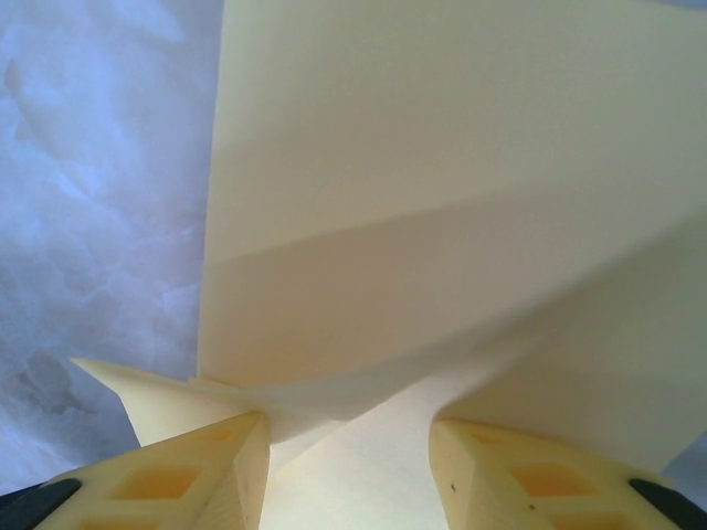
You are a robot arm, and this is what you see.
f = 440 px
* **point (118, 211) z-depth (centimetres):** 10
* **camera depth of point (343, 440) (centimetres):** 10
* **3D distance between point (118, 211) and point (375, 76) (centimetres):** 7
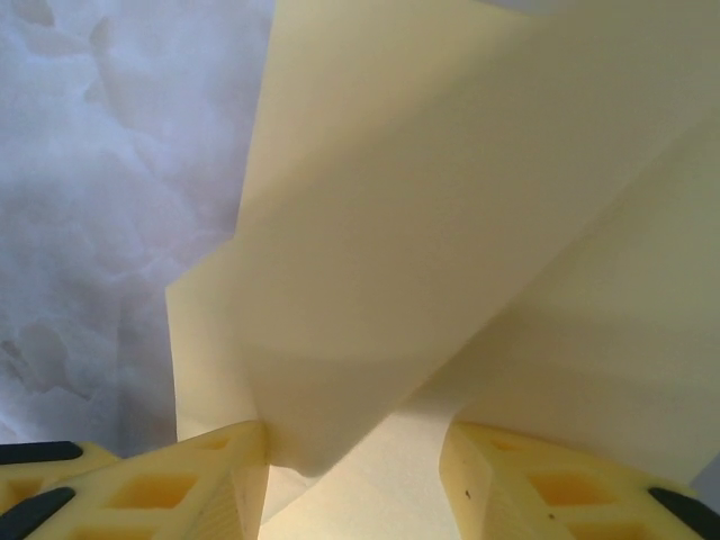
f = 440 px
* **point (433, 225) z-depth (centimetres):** 7
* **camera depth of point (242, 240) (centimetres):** 9
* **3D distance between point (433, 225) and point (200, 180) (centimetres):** 5
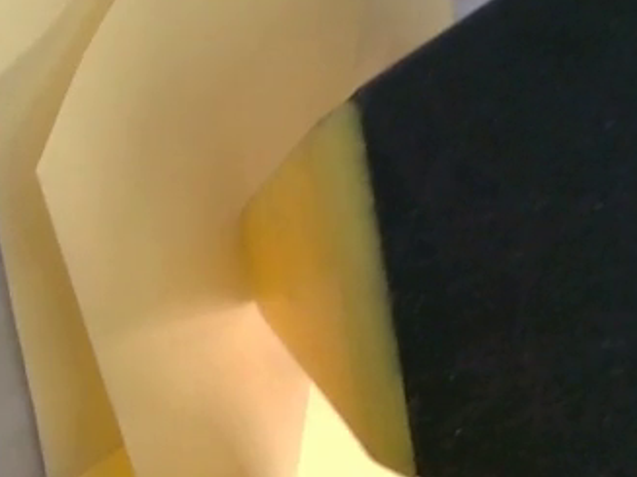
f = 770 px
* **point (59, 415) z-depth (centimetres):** 9
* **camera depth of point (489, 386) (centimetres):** 6
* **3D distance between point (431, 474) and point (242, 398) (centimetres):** 5
